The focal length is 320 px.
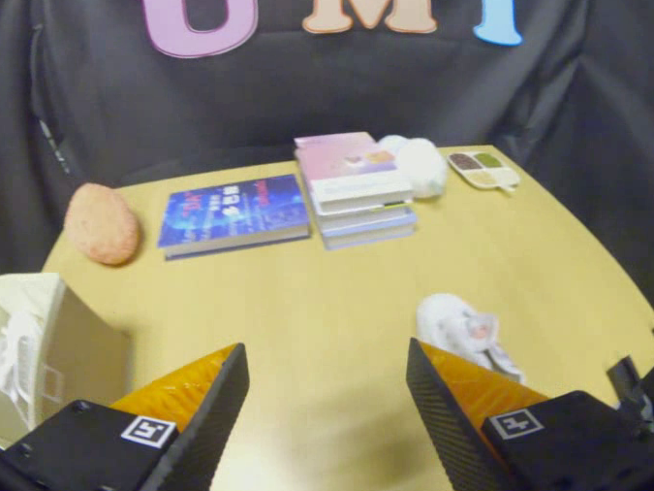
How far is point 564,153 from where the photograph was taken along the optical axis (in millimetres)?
864

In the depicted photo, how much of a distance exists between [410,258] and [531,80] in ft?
2.684

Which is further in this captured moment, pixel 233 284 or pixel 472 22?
pixel 472 22

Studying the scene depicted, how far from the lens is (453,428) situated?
7.9cm

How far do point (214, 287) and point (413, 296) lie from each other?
0.295m

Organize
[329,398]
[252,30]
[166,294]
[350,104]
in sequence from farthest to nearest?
[350,104] > [252,30] > [166,294] > [329,398]

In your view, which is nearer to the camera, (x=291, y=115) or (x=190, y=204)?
(x=190, y=204)

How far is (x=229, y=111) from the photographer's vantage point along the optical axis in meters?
0.699

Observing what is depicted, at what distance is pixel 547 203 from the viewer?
614 millimetres

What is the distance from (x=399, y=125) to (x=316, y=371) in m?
0.741

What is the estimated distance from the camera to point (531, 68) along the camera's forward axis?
67.8 cm

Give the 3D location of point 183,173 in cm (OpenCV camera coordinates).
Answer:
(-39.6, -22.4, 79.4)

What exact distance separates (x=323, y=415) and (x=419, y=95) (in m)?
0.844

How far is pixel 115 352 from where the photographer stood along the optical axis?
0.320 m

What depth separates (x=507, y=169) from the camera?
0.686 metres

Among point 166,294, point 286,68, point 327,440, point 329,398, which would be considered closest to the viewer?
point 327,440

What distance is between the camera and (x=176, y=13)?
469 millimetres

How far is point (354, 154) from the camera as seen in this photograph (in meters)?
0.574

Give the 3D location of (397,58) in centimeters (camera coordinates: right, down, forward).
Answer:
(18.0, -53.9, 66.1)

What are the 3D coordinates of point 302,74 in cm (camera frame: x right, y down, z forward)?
(-6.0, -47.1, 66.3)

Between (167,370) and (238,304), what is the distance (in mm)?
150

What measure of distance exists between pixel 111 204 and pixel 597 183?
4.489 ft

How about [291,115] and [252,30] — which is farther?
[291,115]
